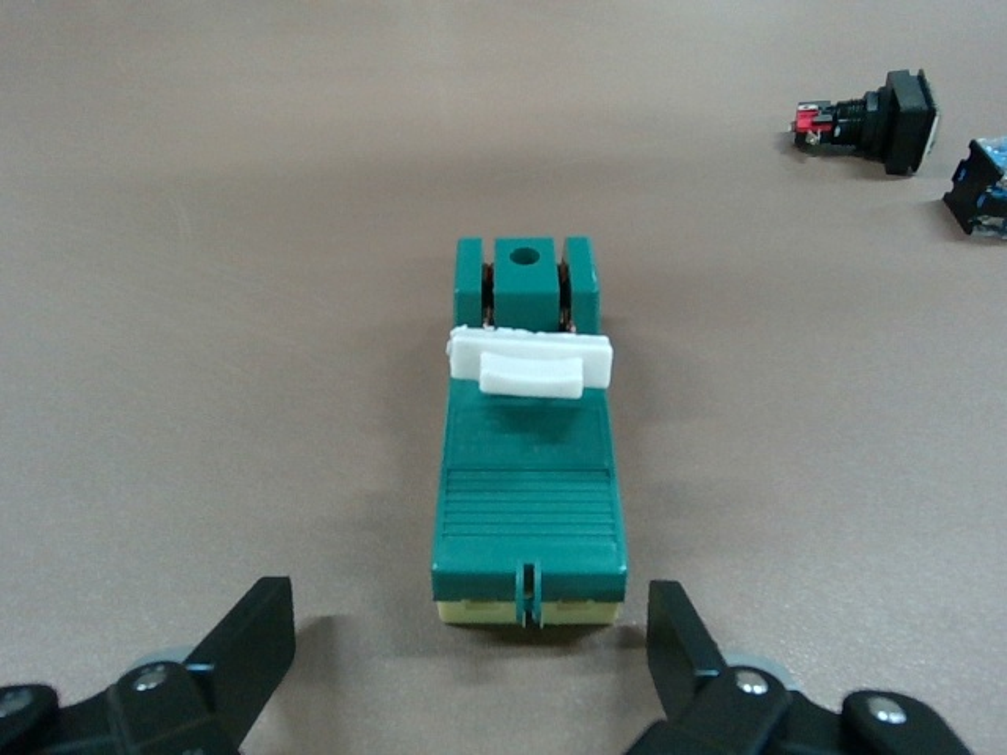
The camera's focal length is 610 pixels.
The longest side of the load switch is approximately 10.8 centimeters.
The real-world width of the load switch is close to 4.2 centimeters.
